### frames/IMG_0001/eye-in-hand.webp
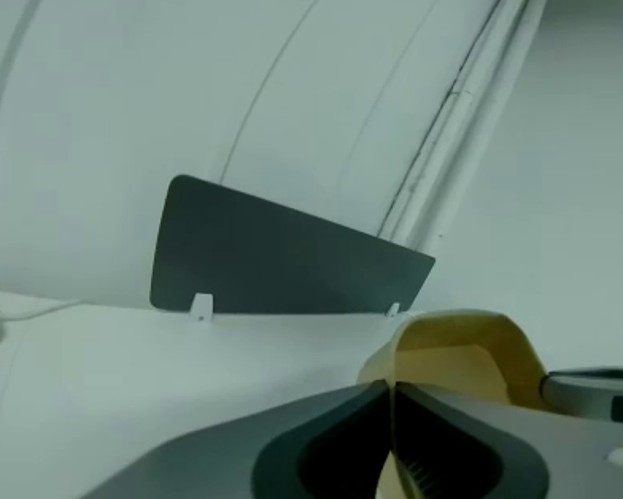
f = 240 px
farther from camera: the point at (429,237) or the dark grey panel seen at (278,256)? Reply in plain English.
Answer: As for the point at (429,237) and the dark grey panel seen at (278,256), the farther away is the point at (429,237).
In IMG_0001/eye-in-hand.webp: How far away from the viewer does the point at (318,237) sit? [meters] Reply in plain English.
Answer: The depth of the point at (318,237) is 0.516 meters.
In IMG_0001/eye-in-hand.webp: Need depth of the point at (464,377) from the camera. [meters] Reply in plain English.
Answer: The point at (464,377) is at a depth of 0.145 meters.
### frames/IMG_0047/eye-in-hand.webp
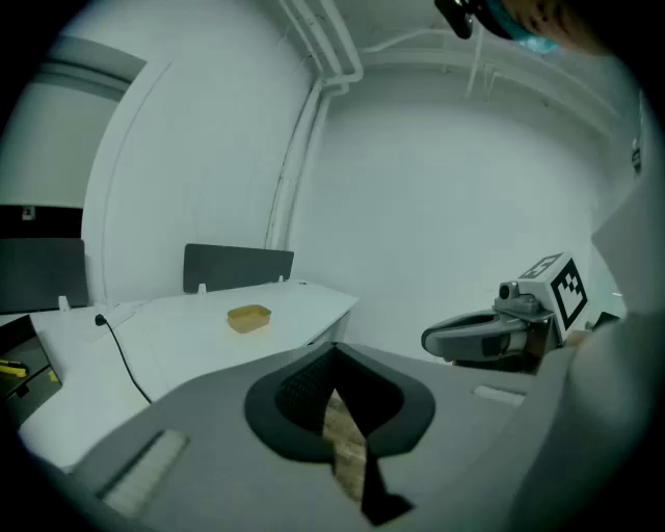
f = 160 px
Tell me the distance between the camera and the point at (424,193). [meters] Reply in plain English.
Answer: The distance between the camera and the point at (424,193) comes out to 1.027 meters.
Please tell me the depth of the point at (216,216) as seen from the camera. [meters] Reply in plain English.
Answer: The camera depth at the point at (216,216) is 0.743 meters.
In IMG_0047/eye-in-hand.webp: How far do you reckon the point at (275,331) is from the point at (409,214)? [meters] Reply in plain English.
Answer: Going straight from the point at (275,331) to the point at (409,214) covers 1.152 meters.
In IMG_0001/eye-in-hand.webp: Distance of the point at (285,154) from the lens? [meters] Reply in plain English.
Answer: The camera is separated from the point at (285,154) by 0.543 meters.
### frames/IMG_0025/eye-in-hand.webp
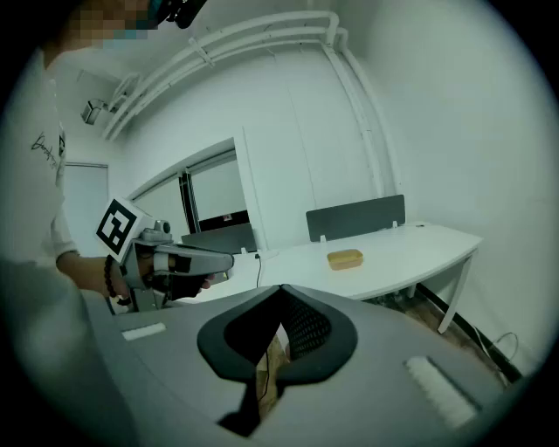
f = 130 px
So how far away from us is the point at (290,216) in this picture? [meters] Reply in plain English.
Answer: From the lens, the point at (290,216) is about 1.073 meters away.
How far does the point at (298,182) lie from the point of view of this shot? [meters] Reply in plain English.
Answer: Relative to the camera, the point at (298,182) sits at a depth of 1.028 meters.
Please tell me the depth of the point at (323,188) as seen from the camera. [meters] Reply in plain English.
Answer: The point at (323,188) sits 1.010 meters from the camera.
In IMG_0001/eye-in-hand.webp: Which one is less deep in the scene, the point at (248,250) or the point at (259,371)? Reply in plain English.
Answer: Weighing the point at (248,250) against the point at (259,371) for camera distance, the nearer is the point at (259,371).
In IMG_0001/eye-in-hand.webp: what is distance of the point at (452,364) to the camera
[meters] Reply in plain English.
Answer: The point at (452,364) appears at a camera distance of 0.152 meters.
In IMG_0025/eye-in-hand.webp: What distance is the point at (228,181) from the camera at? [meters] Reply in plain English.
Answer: The z-distance from the camera to the point at (228,181) is 1.288 meters.
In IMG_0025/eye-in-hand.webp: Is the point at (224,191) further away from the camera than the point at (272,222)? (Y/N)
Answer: Y
